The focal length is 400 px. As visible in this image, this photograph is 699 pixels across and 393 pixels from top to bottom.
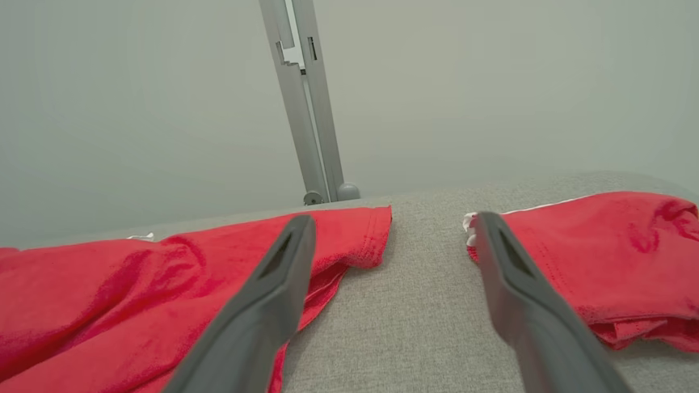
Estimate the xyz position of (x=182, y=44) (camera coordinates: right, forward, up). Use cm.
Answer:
(-25.8, 62.8, 23.5)

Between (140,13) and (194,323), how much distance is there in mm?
539

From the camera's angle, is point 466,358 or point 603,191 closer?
point 466,358

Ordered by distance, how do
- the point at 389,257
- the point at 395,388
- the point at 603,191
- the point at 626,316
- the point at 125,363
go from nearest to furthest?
the point at 626,316, the point at 395,388, the point at 125,363, the point at 389,257, the point at 603,191

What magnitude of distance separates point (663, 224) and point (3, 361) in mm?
451

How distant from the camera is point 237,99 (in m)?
0.668

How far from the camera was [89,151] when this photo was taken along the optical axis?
719 millimetres

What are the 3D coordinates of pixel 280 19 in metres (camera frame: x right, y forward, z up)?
(-0.106, 0.611, 0.271)

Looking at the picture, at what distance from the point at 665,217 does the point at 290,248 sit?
298 millimetres

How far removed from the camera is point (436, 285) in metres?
0.293

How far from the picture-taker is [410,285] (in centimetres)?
29.7

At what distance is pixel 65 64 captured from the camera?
25.43 inches

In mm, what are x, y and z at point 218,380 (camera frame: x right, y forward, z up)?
(-21, 66, -30)

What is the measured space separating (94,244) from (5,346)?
8.8cm

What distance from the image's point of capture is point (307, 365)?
0.248m

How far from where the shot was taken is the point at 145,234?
423mm

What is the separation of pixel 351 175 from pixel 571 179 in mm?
397

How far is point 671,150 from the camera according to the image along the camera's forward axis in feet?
2.248

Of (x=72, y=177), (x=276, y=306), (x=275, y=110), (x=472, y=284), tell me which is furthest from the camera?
(x=72, y=177)

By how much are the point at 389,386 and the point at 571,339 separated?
182mm

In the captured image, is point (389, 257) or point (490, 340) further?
point (389, 257)

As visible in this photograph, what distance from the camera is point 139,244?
0.334 meters

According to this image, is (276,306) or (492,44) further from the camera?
(492,44)
